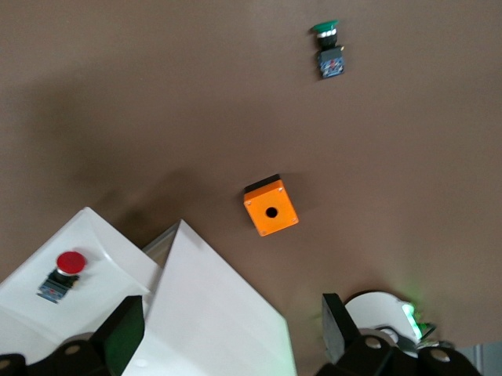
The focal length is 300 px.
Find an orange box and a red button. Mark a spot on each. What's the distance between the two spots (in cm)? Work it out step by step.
Orange box: pixel (267, 203), depth ~ 52.4 cm
Red button: pixel (70, 262), depth ~ 43.1 cm
Gap across the image ~ 29.8 cm
Depth gap = 52.4 - 43.1 = 9.3 cm
Distance = sqrt(gap across the image**2 + depth gap**2) = sqrt(29.8**2 + 9.3**2) = 31.2 cm
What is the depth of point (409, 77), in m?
0.498
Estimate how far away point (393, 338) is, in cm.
57.4
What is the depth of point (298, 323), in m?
0.730
